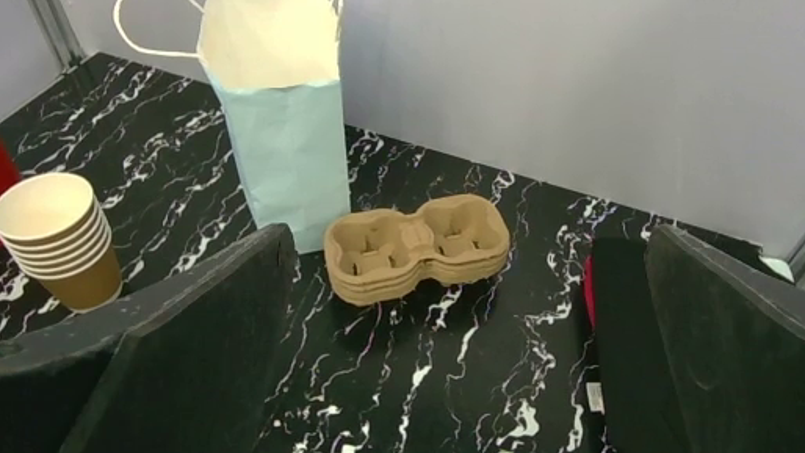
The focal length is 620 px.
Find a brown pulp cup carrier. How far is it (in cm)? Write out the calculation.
Location: (454, 240)
Edge pixels: (328, 266), (504, 227)
Apparent span = √((504 − 328)² + (266 − 227)²) = 180 px
Physical span ≈ 21.2 cm
Depth = focal length × physical span ÷ apparent span = 620 × 21.2 ÷ 180 = 73.0 cm
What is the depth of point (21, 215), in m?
0.595
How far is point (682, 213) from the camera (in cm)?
87.4
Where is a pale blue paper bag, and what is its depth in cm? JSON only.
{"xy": [270, 36], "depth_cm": 65.3}
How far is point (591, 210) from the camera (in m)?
0.880
